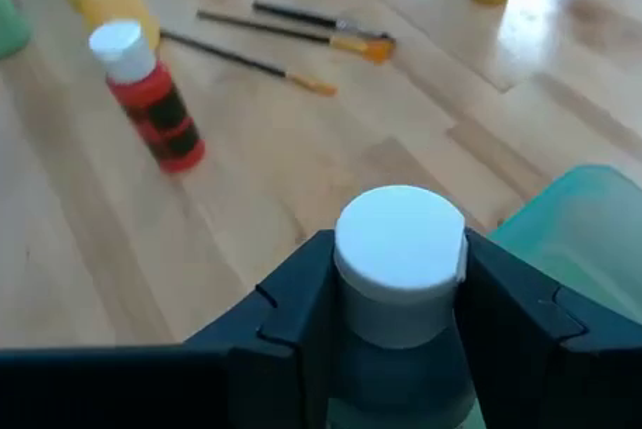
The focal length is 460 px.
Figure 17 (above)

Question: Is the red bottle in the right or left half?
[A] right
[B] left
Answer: B

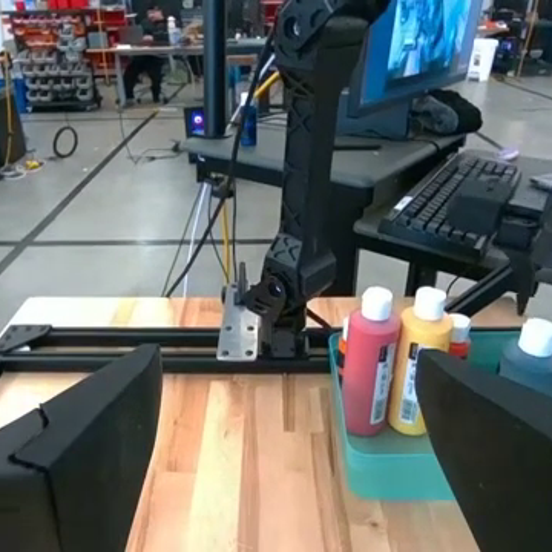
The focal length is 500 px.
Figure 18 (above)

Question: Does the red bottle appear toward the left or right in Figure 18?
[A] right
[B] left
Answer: A

